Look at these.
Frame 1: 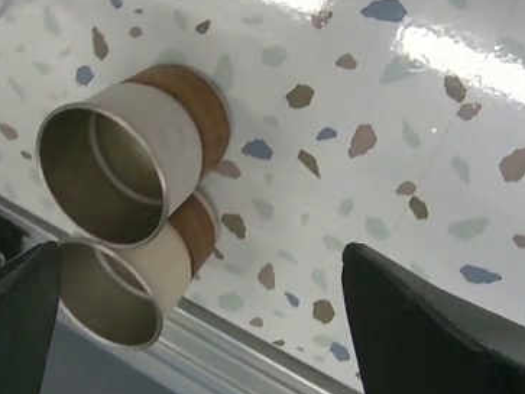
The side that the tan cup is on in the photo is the left.
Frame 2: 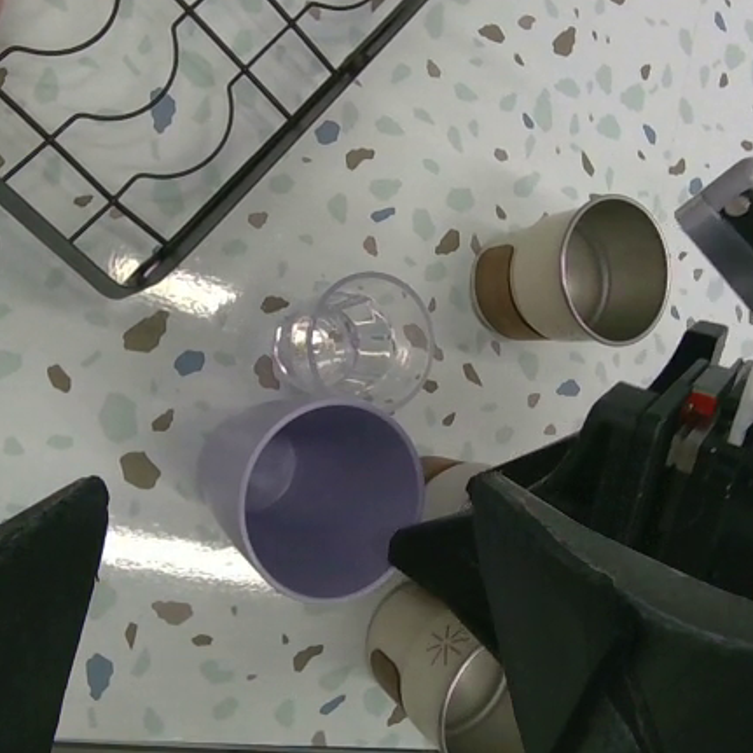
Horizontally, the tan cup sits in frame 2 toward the right.
